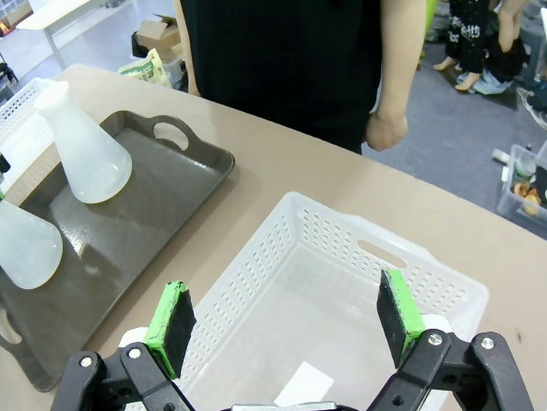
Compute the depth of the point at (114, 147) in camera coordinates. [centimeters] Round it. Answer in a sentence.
The estimated depth of the point at (114, 147) from the camera is 43 centimeters.
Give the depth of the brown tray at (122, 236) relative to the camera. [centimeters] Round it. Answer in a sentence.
The brown tray at (122, 236) lies at roughly 41 centimeters from the camera.
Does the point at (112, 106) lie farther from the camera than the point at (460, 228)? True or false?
True
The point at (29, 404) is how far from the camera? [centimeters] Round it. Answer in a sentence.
Relative to the camera, the point at (29, 404) sits at a depth of 28 centimeters.
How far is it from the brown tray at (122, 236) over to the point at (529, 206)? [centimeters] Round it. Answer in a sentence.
The brown tray at (122, 236) and the point at (529, 206) sit about 154 centimeters from each other.
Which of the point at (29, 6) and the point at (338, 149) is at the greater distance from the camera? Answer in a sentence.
Seen from the camera, of the point at (29, 6) and the point at (338, 149) the further one is the point at (29, 6).
